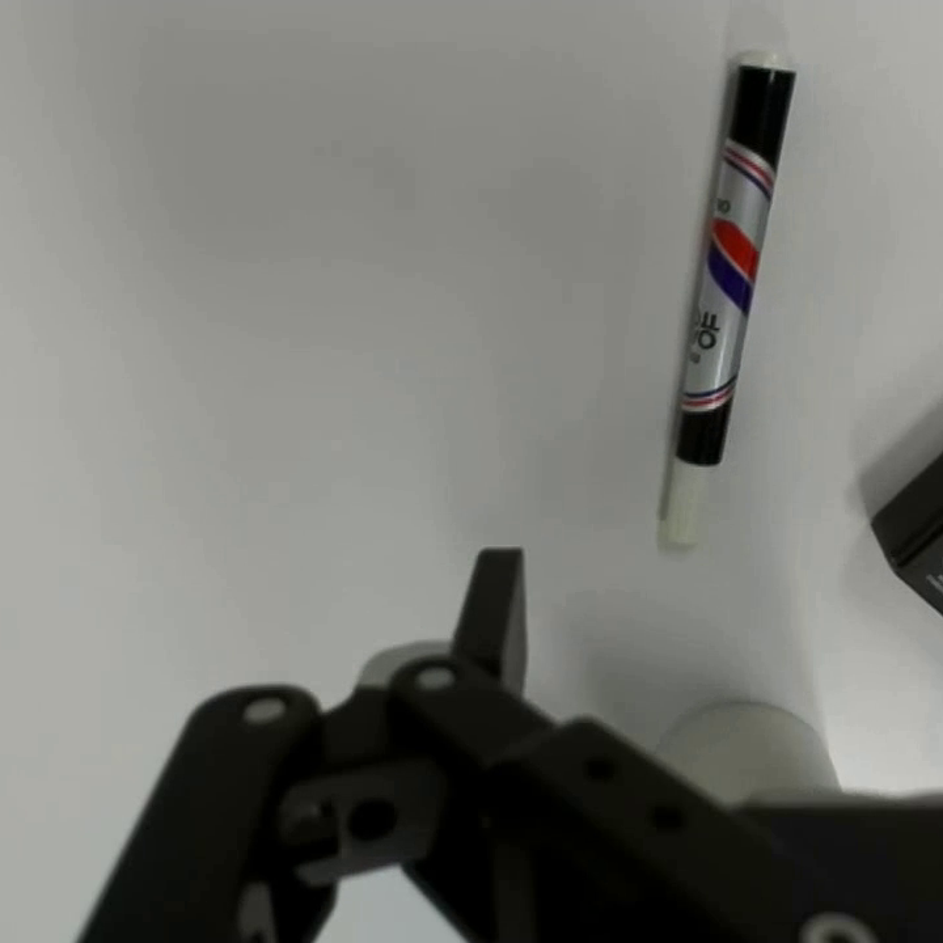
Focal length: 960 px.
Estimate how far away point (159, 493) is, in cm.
32.7
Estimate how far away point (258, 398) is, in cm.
31.1
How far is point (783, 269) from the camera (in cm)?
28.4
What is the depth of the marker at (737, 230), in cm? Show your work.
Physical span ~ 14.6 cm
Edge pixels: (683, 545), (768, 53)
Span in the image = sqrt((768 - 683)**2 + (545 - 53)**2) = 499 px
Depth = focal length * physical span / span in the image = 960 * 14.6 / 499 = 28.1 cm
